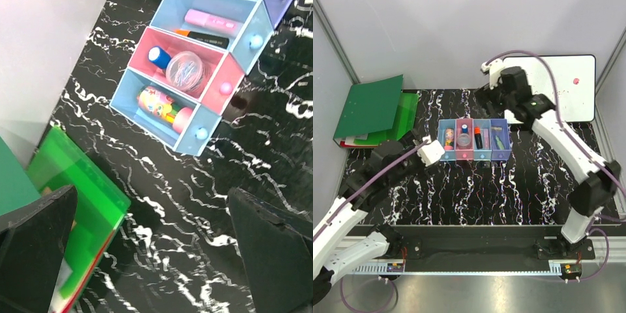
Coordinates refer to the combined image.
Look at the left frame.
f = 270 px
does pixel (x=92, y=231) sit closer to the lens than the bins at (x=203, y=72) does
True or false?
False
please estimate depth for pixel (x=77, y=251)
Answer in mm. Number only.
541
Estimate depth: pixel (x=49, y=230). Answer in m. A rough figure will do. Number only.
0.11
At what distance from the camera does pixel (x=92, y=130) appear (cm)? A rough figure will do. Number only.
59
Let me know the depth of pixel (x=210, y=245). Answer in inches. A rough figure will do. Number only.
16
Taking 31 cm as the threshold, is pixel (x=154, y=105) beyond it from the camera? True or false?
True
